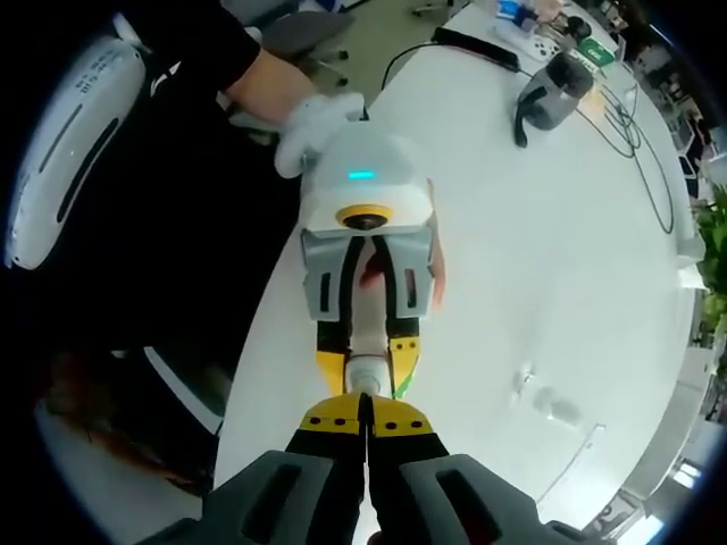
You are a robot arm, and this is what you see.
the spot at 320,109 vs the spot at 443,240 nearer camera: spot at 320,109
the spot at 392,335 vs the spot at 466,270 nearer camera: spot at 392,335
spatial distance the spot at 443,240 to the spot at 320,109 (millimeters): 180
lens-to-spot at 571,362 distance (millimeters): 240
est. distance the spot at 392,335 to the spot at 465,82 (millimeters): 363
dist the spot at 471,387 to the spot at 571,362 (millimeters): 167
